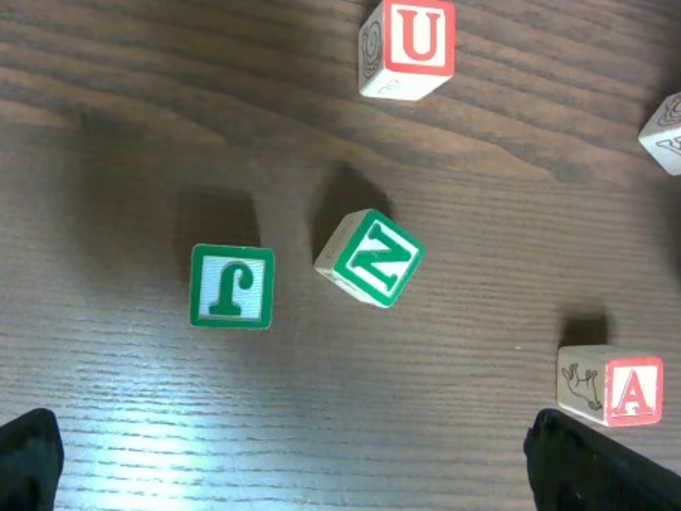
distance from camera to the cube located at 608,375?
21.0 cm
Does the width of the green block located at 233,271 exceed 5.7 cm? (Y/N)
N
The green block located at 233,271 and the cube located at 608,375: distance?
17.0 cm
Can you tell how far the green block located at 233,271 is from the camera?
17.8 cm
